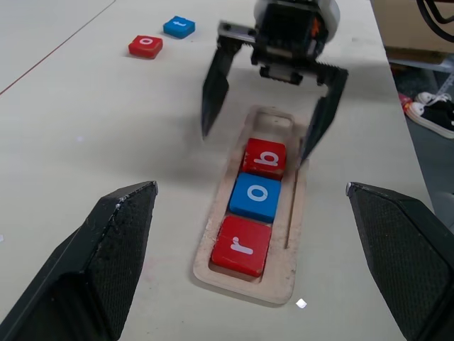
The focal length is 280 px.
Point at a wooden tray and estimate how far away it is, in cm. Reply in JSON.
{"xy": [246, 287], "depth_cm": 16.1}
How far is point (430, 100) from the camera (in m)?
1.305
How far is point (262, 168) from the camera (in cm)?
21.0
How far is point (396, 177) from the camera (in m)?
0.225
